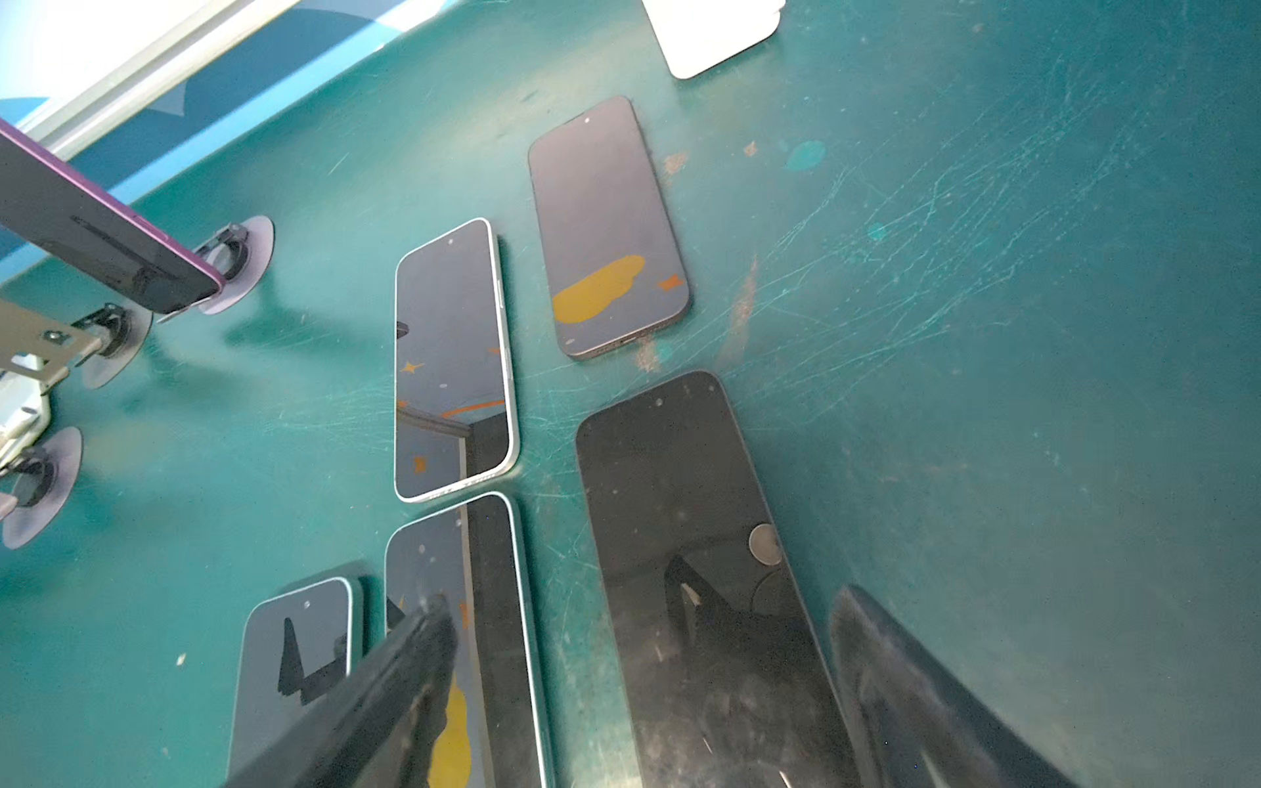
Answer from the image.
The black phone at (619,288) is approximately 71 mm in width.
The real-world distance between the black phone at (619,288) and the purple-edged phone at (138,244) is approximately 324 mm.
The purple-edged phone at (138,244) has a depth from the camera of 287 mm.
